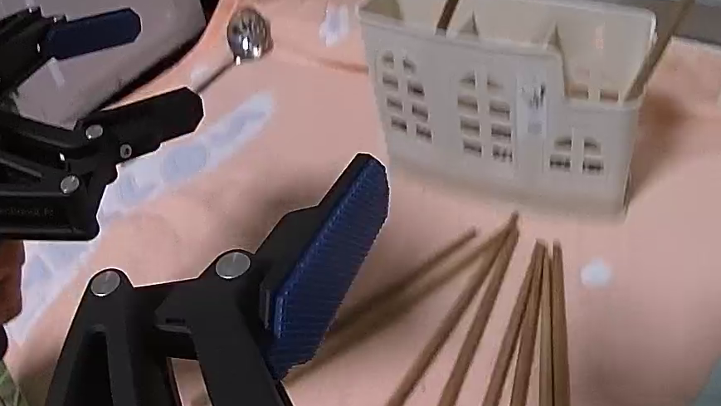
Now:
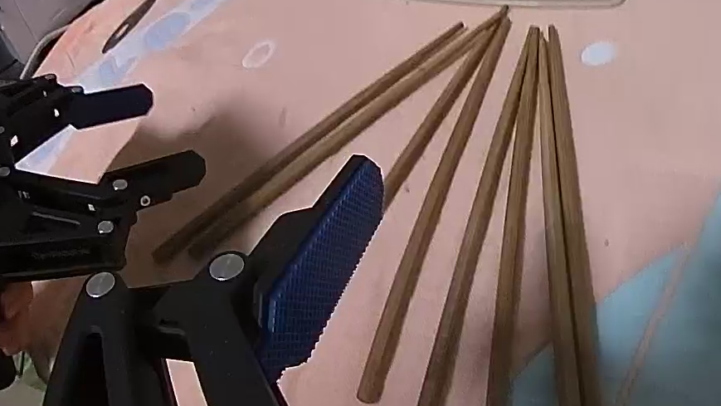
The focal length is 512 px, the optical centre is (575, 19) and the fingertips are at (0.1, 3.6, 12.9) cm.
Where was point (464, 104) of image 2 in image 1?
[472, 316]
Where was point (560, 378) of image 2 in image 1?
out of view
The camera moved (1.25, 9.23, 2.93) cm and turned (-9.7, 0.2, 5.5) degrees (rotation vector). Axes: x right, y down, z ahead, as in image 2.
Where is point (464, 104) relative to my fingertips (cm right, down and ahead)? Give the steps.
In image 1: (472, 316)
Lens distortion: too large to triangulate
Depth ~ 27.4 cm
Right of the camera ~ -6.1 cm
Down from the camera ~ 4.6 cm
Offset = (right, down, depth) - fingertips = (-6.1, 4.6, 27.4) - (0.1, 3.6, 12.9) = (-6.2, 1.0, 14.5) cm
Between the fingers? no
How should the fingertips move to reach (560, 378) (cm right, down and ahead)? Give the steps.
In image 1: out of view, so can't triangulate
Depth ~ 15.3 cm
Right of the camera ~ -0.6 cm
Down from the camera ~ 13.0 cm
Offset = (right, down, depth) - fingertips = (-0.6, 13.0, 15.3) - (0.1, 3.6, 12.9) = (-0.7, 9.4, 2.4) cm
Between the fingers? no
